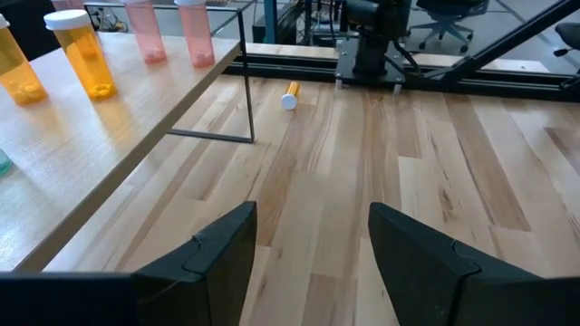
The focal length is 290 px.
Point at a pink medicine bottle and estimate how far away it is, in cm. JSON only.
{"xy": [202, 53], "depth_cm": 27.4}
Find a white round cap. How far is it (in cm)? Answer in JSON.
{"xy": [288, 99], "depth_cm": 48.7}
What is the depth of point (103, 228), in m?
0.319
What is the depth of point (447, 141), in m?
0.422
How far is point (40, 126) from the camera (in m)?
0.209
